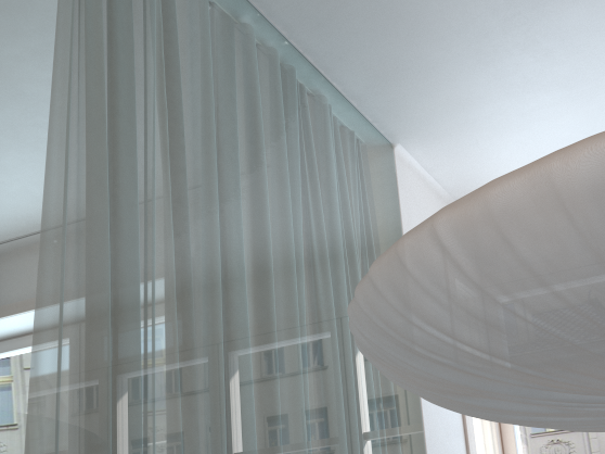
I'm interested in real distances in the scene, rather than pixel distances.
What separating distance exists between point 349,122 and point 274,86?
1.78ft

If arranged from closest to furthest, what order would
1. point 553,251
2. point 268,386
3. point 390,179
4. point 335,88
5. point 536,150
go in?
point 553,251, point 268,386, point 335,88, point 390,179, point 536,150

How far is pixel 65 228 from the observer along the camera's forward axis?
175 cm

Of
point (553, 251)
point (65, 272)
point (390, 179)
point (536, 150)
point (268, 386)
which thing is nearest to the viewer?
point (553, 251)

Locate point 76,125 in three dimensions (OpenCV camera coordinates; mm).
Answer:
(-429, -192, 1857)

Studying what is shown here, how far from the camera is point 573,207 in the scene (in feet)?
3.45

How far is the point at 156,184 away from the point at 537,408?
3.11 feet

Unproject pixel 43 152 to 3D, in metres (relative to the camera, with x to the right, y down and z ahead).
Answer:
(-0.46, -0.13, 1.75)

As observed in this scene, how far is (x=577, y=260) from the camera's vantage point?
109 centimetres

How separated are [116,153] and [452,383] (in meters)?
0.86

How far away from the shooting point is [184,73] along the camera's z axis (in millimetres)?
2288

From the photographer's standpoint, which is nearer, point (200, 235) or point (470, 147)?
point (200, 235)

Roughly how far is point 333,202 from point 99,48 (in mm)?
1111

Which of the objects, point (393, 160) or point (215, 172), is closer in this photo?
point (215, 172)

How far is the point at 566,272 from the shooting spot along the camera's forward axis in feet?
3.64

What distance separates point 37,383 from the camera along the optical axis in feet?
5.21

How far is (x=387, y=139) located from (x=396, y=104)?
0.26 m

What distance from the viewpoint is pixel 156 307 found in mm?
1950

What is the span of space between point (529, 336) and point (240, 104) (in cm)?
142

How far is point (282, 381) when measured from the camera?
7.75ft

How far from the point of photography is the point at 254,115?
8.45ft

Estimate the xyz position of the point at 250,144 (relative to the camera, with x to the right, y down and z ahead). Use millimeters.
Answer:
(-133, -211, 2515)
